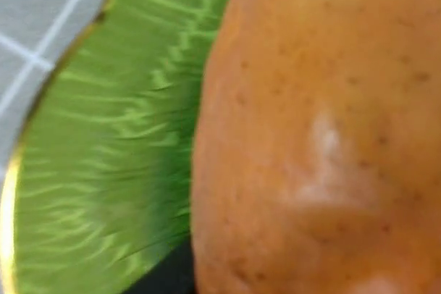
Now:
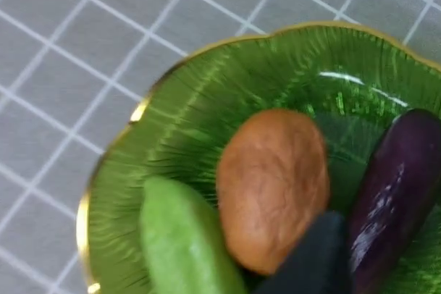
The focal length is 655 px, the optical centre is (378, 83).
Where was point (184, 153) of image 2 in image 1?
hidden
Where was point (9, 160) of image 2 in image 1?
out of view
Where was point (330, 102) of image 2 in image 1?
out of view
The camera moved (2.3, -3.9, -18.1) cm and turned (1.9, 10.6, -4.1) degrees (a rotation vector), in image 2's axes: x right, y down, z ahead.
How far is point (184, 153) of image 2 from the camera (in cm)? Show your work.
Same point in image 1: hidden, so can't triangulate
Depth by eye ≈ 36.7 cm
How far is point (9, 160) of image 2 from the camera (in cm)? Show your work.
Same point in image 1: out of view, so can't triangulate
Depth by eye ≈ 37.2 cm
